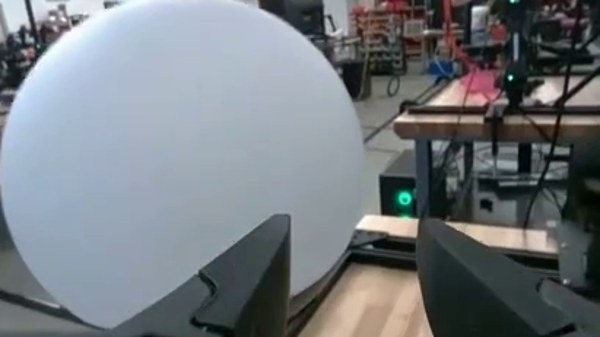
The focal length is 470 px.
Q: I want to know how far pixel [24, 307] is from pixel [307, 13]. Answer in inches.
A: They're about 159.1 inches apart.
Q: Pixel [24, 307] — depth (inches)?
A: The depth is 99.6 inches.
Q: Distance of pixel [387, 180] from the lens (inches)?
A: Roughly 90.8 inches.
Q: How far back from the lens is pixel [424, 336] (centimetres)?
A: I'd say 58.3 centimetres.
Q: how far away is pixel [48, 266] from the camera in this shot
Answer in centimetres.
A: 22.5 centimetres or so.
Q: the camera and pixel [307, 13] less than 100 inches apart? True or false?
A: false
